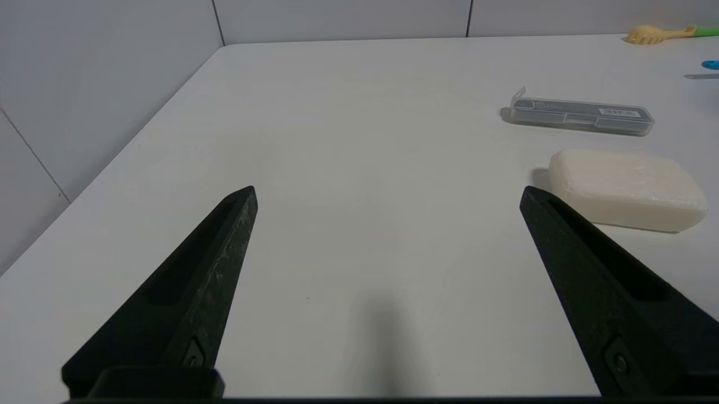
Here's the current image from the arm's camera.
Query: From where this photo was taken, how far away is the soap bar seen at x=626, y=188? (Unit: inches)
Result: 10.5 in
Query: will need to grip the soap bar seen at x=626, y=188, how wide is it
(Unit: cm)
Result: 6.1 cm
